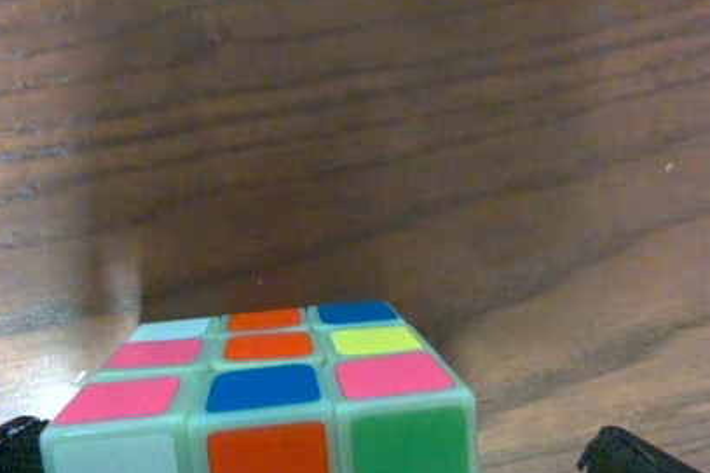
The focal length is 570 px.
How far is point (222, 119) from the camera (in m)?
0.121
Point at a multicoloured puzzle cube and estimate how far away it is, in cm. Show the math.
Pixel: (259, 449)
Edge pixels: (42, 439), (475, 439)
Size in the image = 475 - 42 = 433 px
Physical size ≈ 5.5 cm
Depth = focal length · physical size / size in the image = 570 · 5.5 / 433 = 7.2 cm
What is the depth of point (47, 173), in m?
0.121
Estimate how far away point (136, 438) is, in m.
0.071
